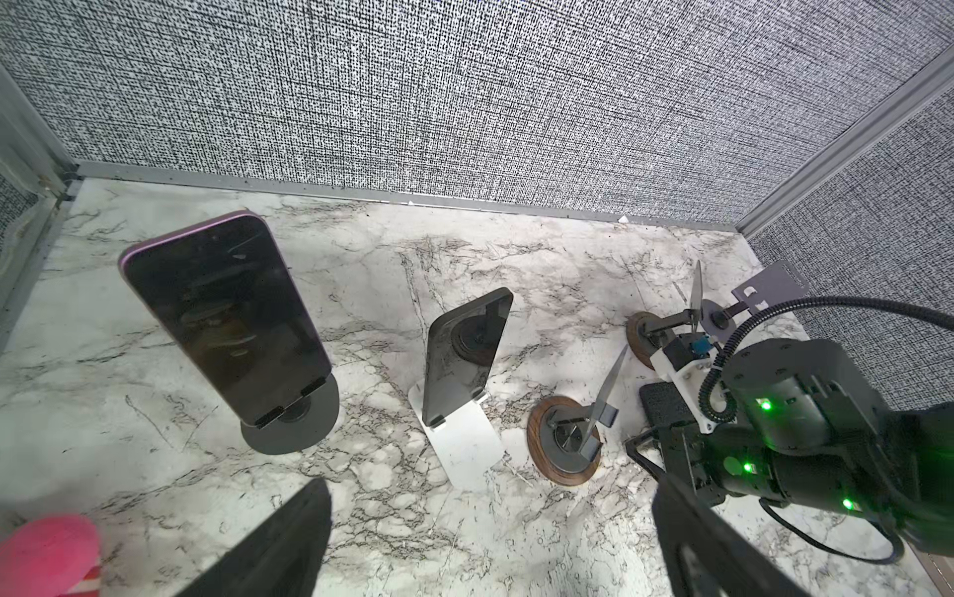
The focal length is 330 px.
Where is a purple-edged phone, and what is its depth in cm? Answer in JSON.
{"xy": [210, 278], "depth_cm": 19.7}
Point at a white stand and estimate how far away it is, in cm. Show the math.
Location: (465, 440)
Opposite edges: (432, 446), (487, 418)
Size in pixels = sqrt((487 - 432)**2 + (446 - 418)**2) = 62 px
True size ~ 6.4 cm
Distance from the camera = focal length * true size / size in pixels = 330 * 6.4 / 62 = 34.1 cm
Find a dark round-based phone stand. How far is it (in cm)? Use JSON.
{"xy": [306, 421], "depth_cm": 32.0}
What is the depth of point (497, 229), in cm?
52.8
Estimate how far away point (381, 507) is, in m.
0.31
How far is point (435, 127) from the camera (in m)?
0.46
